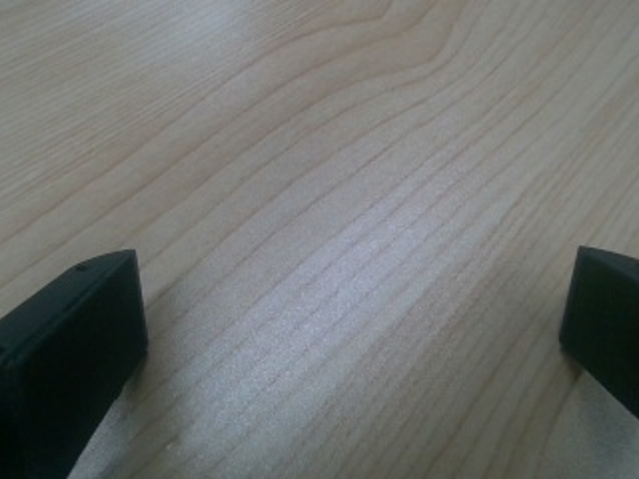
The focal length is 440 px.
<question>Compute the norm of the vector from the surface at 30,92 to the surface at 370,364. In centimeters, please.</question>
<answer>approx. 12.6 centimeters</answer>
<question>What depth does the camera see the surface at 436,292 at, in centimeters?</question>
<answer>approx. 10.2 centimeters</answer>
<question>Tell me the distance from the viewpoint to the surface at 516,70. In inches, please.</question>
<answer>approx. 5.3 inches</answer>
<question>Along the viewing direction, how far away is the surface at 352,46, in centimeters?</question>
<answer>approx. 13.8 centimeters</answer>
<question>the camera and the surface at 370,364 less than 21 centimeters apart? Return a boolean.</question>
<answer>true</answer>
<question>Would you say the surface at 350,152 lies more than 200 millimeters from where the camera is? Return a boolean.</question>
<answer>false</answer>
